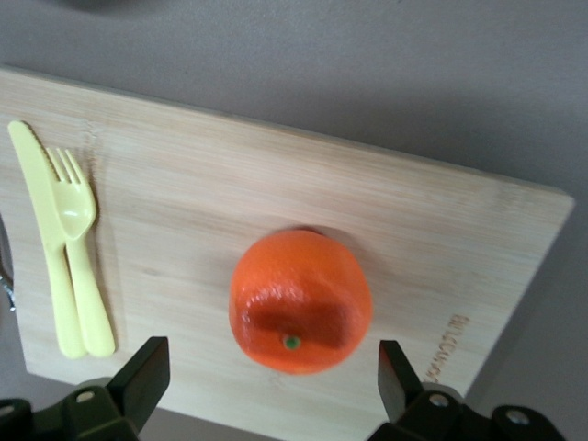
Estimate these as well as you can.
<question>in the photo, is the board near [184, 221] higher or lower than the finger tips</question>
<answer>higher</answer>
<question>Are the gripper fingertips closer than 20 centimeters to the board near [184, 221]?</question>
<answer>yes</answer>
